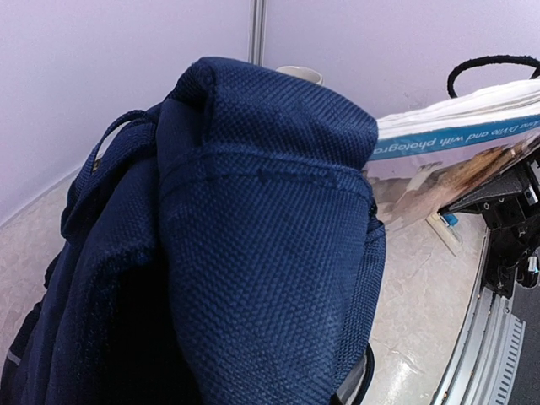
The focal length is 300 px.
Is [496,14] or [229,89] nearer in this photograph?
[229,89]

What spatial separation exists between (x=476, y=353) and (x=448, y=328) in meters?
0.064

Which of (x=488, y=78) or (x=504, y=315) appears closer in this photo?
(x=504, y=315)

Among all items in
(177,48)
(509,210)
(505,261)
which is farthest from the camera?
(177,48)

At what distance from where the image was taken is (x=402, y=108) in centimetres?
65.0

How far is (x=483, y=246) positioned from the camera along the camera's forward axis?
0.462 meters

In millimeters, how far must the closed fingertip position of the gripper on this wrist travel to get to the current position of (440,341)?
373

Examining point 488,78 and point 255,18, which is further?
point 255,18

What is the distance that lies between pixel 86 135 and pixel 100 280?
0.590 metres

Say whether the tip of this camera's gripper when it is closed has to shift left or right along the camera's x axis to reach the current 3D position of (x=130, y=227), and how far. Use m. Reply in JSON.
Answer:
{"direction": "left", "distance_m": 0.030}

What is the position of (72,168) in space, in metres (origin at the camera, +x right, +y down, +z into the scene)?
(-0.407, -0.071, 0.519)

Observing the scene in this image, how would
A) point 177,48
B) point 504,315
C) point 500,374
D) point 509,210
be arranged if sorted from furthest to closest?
point 177,48
point 504,315
point 500,374
point 509,210

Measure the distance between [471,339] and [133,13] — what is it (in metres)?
0.807

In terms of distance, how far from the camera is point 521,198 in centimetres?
20.5

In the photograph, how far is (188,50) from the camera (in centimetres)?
61.6

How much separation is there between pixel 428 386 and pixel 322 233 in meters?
0.387

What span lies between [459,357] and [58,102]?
2.535ft

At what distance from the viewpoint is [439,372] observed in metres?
0.312

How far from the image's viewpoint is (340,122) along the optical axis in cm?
6.3

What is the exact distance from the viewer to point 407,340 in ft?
1.135

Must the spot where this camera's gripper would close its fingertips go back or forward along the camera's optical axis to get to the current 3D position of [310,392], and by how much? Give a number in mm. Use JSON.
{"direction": "back", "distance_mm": 48}

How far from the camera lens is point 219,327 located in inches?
1.87

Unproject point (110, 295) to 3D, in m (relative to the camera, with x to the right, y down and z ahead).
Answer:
(-0.033, 0.019, 0.054)

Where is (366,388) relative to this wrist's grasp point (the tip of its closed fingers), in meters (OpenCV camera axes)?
(0.114, 0.174, 0.206)

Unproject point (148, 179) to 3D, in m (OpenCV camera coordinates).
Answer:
(-0.029, -0.006, 0.066)

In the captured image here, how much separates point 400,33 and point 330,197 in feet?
2.180

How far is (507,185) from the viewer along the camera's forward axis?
19.3 centimetres
